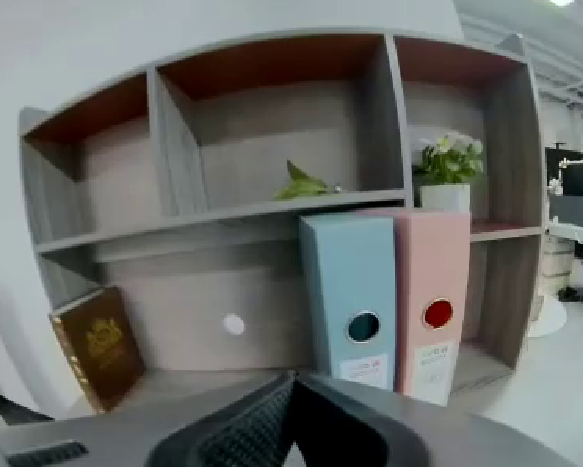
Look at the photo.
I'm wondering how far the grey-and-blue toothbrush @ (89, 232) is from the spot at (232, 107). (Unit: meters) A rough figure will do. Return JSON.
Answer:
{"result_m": null}
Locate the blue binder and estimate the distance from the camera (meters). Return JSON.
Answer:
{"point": [354, 290], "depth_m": 0.16}
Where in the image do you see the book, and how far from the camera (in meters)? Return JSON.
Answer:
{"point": [101, 348], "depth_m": 0.35}
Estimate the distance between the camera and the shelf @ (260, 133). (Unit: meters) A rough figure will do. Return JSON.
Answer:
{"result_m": 0.40}
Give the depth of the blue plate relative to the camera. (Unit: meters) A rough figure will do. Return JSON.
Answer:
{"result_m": null}
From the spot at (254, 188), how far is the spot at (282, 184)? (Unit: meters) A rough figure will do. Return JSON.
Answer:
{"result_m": 0.05}
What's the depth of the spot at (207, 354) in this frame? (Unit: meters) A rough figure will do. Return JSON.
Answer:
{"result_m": 0.46}
